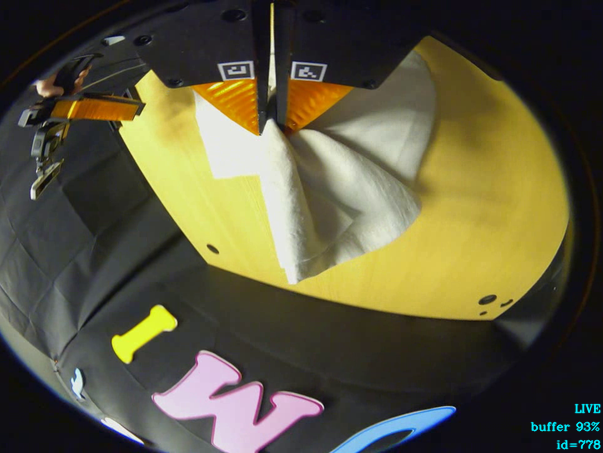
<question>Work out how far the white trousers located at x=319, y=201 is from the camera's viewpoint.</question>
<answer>Roughly 140 mm.</answer>
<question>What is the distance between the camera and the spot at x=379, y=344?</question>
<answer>Roughly 353 mm.</answer>
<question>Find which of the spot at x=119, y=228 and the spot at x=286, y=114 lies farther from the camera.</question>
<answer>The spot at x=119, y=228.</answer>
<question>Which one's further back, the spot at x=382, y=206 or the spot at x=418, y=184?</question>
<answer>The spot at x=418, y=184.</answer>
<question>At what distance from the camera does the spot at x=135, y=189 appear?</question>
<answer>Roughly 776 mm.</answer>
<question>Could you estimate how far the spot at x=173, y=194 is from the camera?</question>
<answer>Roughly 506 mm.</answer>
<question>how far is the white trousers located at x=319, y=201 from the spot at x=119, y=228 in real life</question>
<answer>Roughly 1084 mm.</answer>
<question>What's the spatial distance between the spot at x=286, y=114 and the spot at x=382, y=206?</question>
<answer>Roughly 106 mm.</answer>
